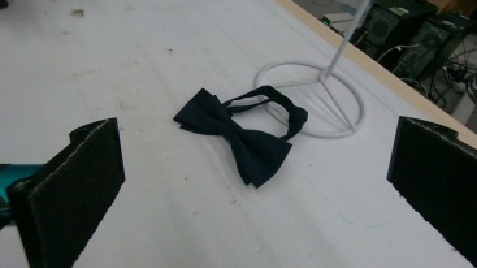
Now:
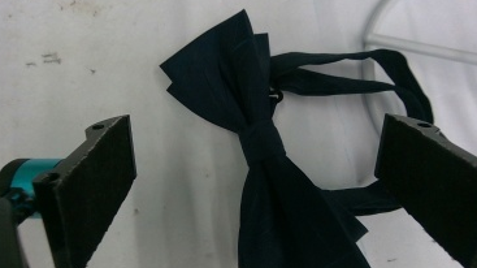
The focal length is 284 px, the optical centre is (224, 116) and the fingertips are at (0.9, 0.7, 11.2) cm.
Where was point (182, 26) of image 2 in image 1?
[175, 103]
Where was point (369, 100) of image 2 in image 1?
[267, 108]
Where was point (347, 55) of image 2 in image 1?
[250, 94]
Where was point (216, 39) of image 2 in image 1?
[195, 102]
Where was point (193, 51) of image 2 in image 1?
[186, 109]
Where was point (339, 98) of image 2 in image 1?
[254, 109]
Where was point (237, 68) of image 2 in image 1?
[209, 105]
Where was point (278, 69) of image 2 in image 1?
[226, 106]
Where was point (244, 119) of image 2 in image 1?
[221, 122]
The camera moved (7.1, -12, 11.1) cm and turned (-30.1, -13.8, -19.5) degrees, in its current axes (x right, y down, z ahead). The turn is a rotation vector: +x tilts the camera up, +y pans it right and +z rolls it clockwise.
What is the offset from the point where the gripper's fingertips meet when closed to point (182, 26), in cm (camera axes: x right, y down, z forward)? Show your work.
Same point in image 1: (175, 103)
Lens distortion: small
Without the rotation = (175, 103) rotated by (30.1, 13.8, 19.5) degrees = (279, -70)
Disparity in x = 279 - 182 = 97 px
Pixels from centre = 279 - 224 = 55 px
Depth = (focal length * move right - pixels from centre * move ahead) / disparity = (284 * 7.1 - 55 * 11.1) / 97 = (2016.4 - 610.5) / 97 = 1405.9 / 97 = 14.5 cm
Right of the camera = (x - centre x) * depth / focal length = (182 - 224) * 14.5 / 284 = -2.1 cm
Down from the camera = (y - centre y) * depth / focal length = (26 - 116) * 14.5 / 284 = -4.6 cm
From the fingertips = (right, down, depth) - fingertips = (-2.1, -4.6, 14.5) - (0.9, 0.7, 11.2) = (-3.0, -5.3, 3.3) cm
If I closed now, would that point be between the fingertips? no
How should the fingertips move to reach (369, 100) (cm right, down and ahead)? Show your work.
Same point in image 1: (267, 108)
Lens distortion: small
Without the rotation = (267, 108) rotated by (30.1, 13.8, 19.5) degrees = (385, -30)
Disparity in y = -30 - 100 = -130 px
Pixels from centre = -30 - 116 = -146 px
Depth = (focal length * move down - pixels from centre * move ahead) / disparity = (284 * (-12) - (-146) * 11.1) / (-130) = (-3408 - (-1620.6)) / (-130) = -1787.4 / (-130) = 13.7 cm
Right of the camera = (x - centre x) * depth / focal length = (369 - 224) * 13.7 / 284 = 7.0 cm
Down from the camera = (y - centre y) * depth / focal length = (100 - 116) * 13.7 / 284 = -0.8 cm
From the fingertips = (right, down, depth) - fingertips = (7.0, -0.8, 13.7) - (0.9, 0.7, 11.2) = (6.1, -1.5, 2.5) cm
If I closed now, would that point be between the fingertips? no
